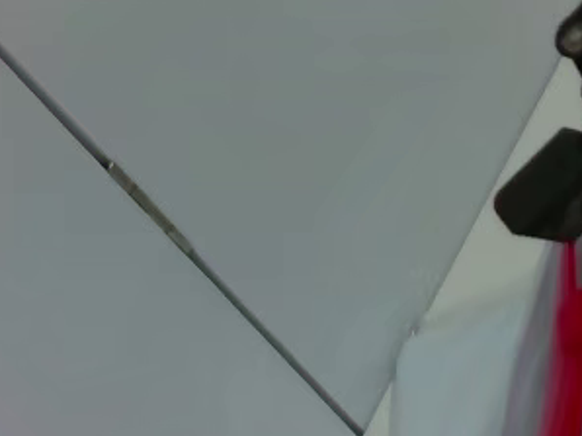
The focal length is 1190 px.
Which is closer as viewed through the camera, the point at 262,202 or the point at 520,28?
the point at 262,202

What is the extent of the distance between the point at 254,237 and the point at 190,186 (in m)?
0.036

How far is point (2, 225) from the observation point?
35.5 cm

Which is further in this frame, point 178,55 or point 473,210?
point 473,210

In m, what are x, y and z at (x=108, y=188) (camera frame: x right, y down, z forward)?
(-0.059, -0.010, 0.382)

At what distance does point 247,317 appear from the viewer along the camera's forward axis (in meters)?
0.427

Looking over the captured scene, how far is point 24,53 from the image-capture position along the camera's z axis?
0.359 metres

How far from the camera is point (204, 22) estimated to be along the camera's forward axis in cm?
40.8

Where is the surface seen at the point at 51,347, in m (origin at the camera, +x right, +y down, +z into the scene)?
(-0.075, 0.041, 0.368)

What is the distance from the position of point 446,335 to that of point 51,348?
0.172m

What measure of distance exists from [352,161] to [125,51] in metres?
0.115

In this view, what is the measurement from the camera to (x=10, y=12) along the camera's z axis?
35.5 centimetres

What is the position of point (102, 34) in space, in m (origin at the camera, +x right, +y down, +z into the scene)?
(-0.060, -0.059, 0.379)

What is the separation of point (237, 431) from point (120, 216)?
93 millimetres

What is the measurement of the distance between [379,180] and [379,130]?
2.0 cm

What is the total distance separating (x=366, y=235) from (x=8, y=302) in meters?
0.162

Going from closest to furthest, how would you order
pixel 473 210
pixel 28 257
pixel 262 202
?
pixel 28 257 → pixel 262 202 → pixel 473 210

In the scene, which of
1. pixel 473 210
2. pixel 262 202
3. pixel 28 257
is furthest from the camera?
pixel 473 210

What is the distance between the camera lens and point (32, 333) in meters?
0.363

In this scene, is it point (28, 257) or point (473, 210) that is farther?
point (473, 210)

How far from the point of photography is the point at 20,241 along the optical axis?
14.17 inches

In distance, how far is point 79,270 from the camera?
14.77 inches

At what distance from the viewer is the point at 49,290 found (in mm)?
368
